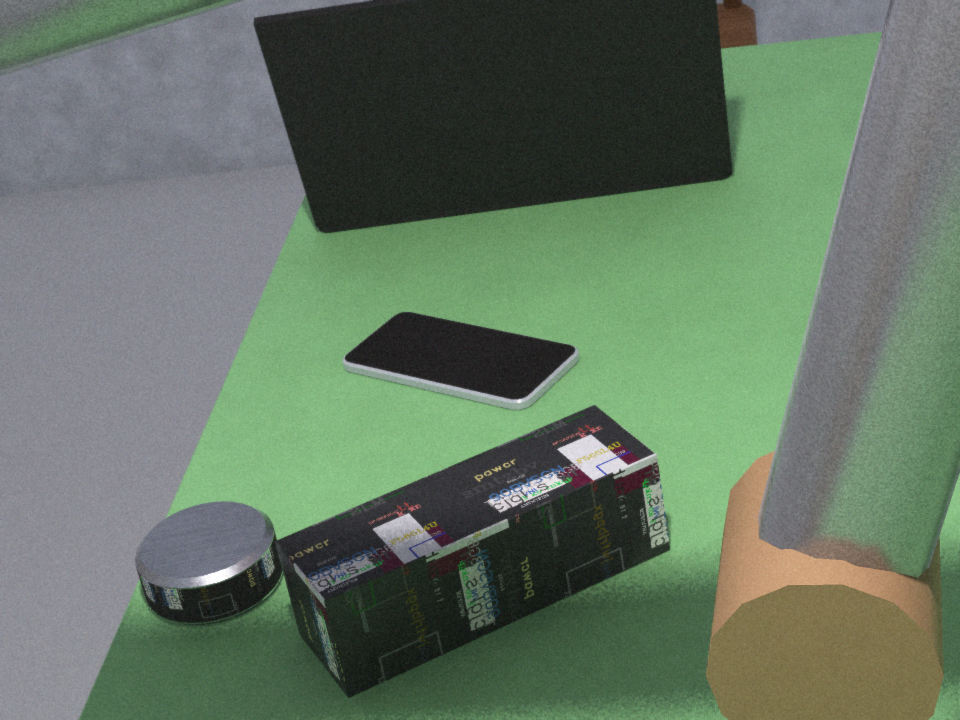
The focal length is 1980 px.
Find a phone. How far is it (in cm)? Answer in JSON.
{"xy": [462, 360], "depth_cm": 137.4}
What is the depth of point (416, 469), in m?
1.280
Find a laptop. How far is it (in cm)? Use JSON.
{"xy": [495, 103], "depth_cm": 150.5}
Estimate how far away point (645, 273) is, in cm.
145.6
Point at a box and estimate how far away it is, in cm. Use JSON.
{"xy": [473, 547], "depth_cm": 109.1}
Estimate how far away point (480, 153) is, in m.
1.541
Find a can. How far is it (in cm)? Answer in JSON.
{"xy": [209, 563], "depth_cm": 116.5}
